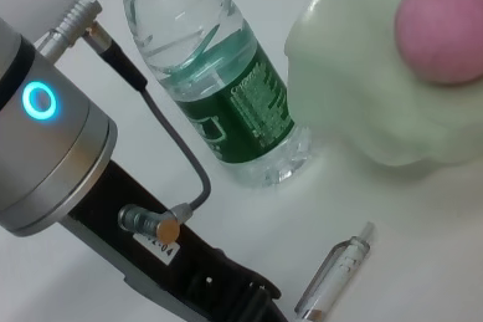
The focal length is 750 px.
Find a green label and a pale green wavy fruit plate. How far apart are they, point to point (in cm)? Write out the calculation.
Green label: at (242, 112), depth ≈ 41.6 cm
Pale green wavy fruit plate: at (371, 80), depth ≈ 46.0 cm
Difference across the image ≈ 8.2 cm
Depth difference = 46.0 - 41.6 = 4.4 cm
Total distance = √(difference across the image² + depth difference²) = √(8.2² + 4.4²) = 9.3 cm
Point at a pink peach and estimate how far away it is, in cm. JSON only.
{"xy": [455, 25], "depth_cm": 40.0}
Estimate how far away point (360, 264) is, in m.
0.385
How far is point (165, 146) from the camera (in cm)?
55.0
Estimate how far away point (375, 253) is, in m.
0.385
